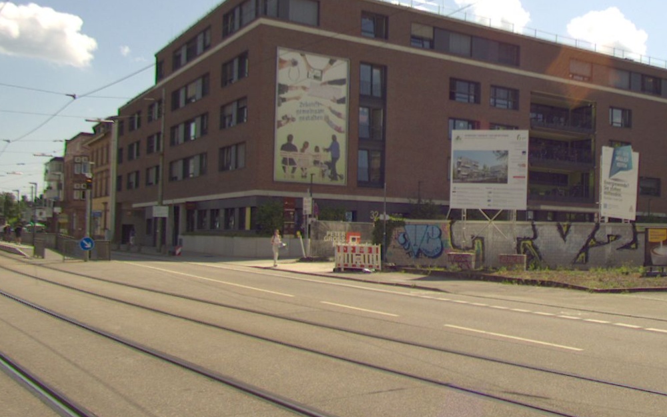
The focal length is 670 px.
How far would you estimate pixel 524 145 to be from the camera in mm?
24701

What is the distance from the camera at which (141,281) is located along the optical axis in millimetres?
20790

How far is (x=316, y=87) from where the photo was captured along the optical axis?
44.6 meters

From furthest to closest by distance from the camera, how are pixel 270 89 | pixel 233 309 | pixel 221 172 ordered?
1. pixel 221 172
2. pixel 270 89
3. pixel 233 309

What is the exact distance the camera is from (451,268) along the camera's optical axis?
80.3ft

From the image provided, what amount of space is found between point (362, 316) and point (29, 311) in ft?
19.1

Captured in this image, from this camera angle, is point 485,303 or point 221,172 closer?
point 485,303

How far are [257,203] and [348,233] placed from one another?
368 inches

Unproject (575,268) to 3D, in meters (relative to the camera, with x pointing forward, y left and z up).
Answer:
(24.70, -9.34, -2.27)

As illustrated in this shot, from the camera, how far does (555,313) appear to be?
13.1 meters

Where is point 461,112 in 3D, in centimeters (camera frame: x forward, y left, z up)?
(4901, -952, 701)

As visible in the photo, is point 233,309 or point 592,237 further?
point 592,237

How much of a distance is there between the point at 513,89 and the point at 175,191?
28.8 m

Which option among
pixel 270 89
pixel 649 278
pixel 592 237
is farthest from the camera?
pixel 270 89

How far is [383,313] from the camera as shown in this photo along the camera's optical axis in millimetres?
12627

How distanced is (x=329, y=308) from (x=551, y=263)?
47.7ft

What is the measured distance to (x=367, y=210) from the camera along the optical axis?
1802 inches

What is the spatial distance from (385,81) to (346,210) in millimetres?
9232

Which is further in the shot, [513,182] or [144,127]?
[144,127]

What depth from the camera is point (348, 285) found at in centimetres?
2058

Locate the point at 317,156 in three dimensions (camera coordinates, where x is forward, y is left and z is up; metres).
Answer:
(44.46, 0.98, 3.31)

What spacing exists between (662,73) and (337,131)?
3371cm

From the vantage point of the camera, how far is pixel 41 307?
13318 mm
